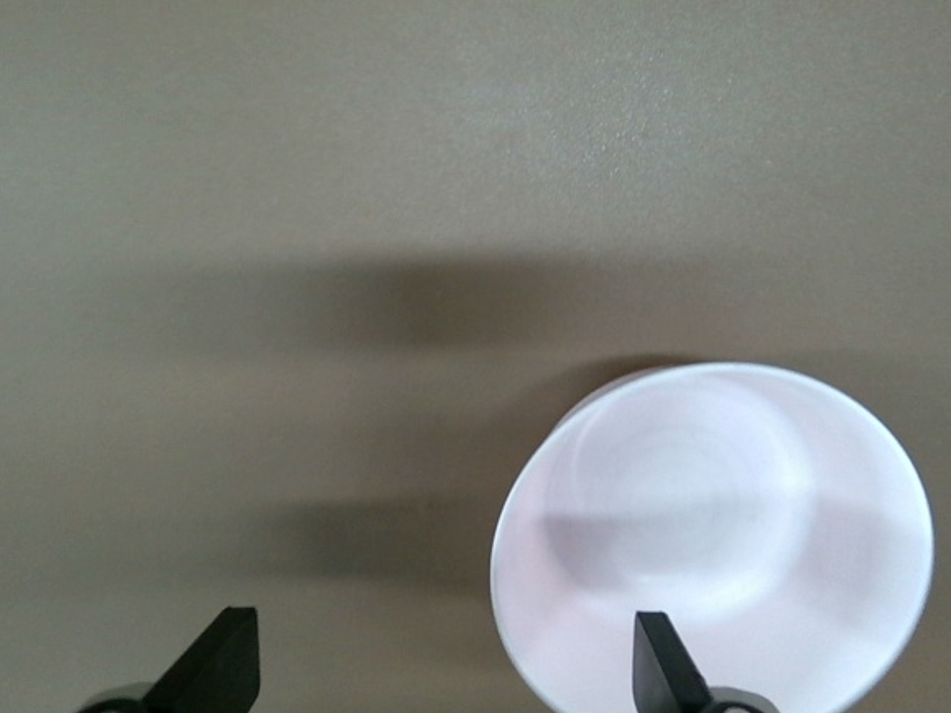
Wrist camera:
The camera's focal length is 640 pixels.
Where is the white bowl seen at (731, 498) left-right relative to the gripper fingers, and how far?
Right: 91 millimetres.
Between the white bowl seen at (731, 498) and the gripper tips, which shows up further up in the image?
The white bowl seen at (731, 498).
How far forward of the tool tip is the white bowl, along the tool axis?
About 51 millimetres.
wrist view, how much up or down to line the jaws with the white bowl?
Up: 19 millimetres.
